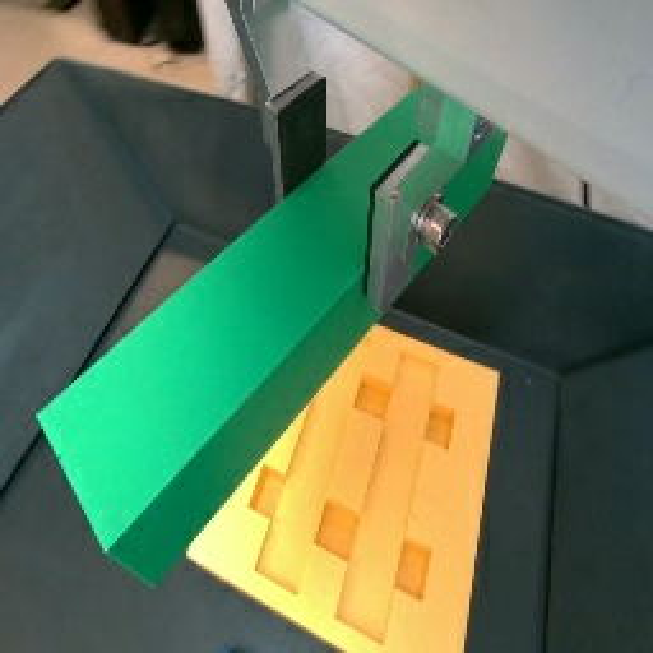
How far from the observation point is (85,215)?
0.500 metres

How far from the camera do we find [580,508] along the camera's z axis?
367 millimetres

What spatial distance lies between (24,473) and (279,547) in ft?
0.973

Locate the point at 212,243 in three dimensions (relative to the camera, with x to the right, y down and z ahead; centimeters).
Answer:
(-15.0, -8.8, 56.3)

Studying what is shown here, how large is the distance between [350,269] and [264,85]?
0.188 feet

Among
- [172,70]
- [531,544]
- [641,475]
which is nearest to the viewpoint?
[641,475]

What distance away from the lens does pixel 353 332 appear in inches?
6.28

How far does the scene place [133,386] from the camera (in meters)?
0.119

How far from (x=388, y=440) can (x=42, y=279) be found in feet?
1.372

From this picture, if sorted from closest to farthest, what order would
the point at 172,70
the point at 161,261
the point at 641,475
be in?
the point at 641,475 < the point at 161,261 < the point at 172,70

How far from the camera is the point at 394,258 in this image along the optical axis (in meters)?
0.134

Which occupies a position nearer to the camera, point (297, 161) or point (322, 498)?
point (297, 161)

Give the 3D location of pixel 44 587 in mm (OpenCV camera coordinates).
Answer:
(-264, 189, 378)

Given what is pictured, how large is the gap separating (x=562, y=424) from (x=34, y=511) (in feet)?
1.832

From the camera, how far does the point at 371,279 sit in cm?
14.2

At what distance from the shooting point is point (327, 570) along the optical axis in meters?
0.329

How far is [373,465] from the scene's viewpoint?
37.3 cm

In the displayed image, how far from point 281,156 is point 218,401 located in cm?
7.6

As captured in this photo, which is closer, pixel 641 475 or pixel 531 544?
pixel 641 475

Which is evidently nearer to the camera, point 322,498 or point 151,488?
point 151,488

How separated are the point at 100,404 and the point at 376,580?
283 millimetres

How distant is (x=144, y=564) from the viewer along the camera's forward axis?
0.116 m

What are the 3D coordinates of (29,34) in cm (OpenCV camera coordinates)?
(-135.2, -102.1, 184.2)
